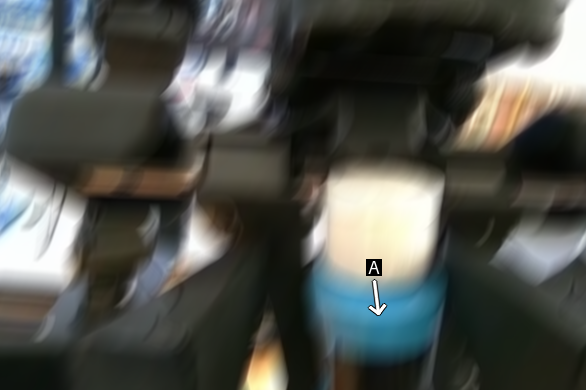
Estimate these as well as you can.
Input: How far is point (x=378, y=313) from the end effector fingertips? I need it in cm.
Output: 2.4 cm
